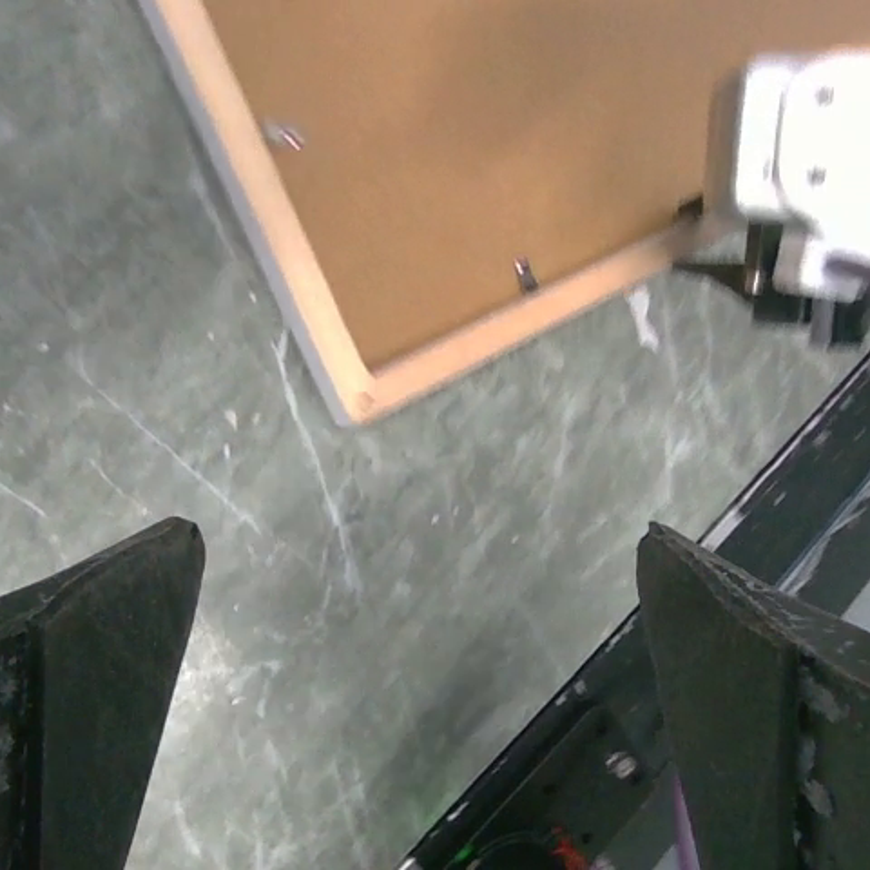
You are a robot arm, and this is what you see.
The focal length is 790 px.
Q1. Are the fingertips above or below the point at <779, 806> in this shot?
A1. above

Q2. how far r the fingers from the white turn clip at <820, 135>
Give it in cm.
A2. ~15.2 cm

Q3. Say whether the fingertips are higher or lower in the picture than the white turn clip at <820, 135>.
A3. lower

